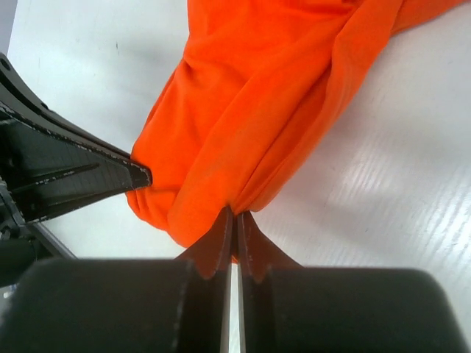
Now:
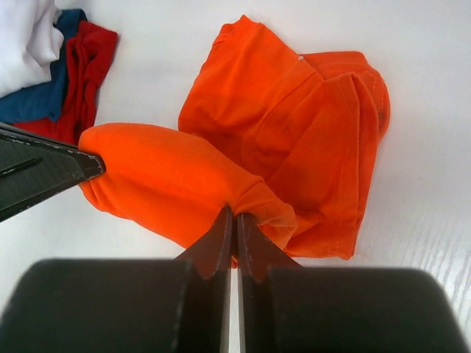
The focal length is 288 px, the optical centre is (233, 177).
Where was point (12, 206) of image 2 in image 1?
moved
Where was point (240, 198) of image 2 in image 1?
moved
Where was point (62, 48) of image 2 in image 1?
out of view
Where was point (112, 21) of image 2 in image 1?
out of view
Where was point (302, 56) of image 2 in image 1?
out of view
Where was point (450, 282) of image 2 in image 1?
out of view
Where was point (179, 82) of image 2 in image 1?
out of view
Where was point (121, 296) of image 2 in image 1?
on the gripper
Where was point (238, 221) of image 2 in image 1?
on the gripper
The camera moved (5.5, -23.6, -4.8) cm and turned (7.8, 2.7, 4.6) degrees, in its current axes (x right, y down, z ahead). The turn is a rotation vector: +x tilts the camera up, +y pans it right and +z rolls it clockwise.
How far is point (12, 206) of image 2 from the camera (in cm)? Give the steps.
Same point in image 1: it moved, so can't triangulate
Estimated depth ≈ 17.4 cm
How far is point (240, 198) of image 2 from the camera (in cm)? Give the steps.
Same point in image 1: it moved, so can't triangulate
Estimated depth ≈ 13.9 cm
